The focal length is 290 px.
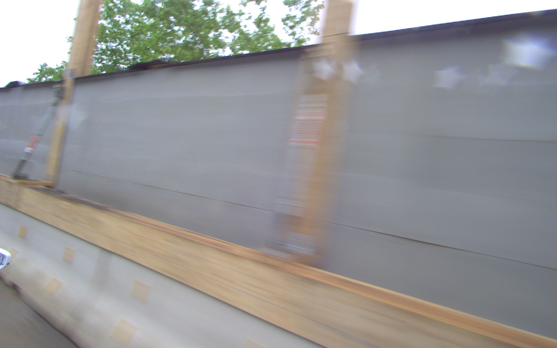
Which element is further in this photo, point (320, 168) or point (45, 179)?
point (45, 179)

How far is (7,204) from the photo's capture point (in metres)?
3.90

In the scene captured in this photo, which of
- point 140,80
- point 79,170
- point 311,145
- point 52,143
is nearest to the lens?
point 311,145

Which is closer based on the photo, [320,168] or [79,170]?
[320,168]

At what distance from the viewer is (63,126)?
415 centimetres

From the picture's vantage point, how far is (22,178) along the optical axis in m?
3.84

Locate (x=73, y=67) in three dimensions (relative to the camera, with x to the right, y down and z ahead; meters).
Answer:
(-2.99, -1.60, 4.15)

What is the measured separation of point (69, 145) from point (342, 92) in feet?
13.0

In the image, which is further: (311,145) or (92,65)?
(92,65)

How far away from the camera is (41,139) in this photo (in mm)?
4312

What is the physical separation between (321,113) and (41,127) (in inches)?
159

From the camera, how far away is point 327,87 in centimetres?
208

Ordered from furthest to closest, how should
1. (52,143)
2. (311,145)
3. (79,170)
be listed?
(52,143), (79,170), (311,145)

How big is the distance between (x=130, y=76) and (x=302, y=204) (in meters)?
2.73

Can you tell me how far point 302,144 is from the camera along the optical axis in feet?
6.97

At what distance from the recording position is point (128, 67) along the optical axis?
133 inches

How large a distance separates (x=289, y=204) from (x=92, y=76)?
348 cm

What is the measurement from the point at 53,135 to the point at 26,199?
45.3 inches

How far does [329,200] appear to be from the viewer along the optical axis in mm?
2006

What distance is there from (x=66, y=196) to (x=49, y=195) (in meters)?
0.26

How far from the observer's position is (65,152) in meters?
4.05

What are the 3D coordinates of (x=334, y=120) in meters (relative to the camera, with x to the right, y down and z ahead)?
(0.39, -0.43, 2.07)

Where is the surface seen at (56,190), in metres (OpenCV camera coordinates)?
(-2.67, 0.10, 3.42)
